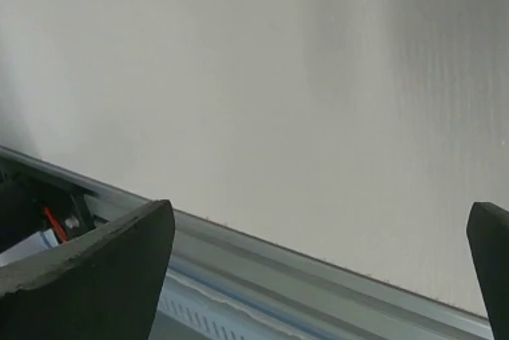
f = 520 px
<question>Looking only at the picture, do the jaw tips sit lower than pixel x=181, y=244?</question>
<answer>No.</answer>
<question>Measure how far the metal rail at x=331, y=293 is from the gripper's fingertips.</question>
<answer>~8.0 inches.</answer>
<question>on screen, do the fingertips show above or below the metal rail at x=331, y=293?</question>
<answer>Above.</answer>
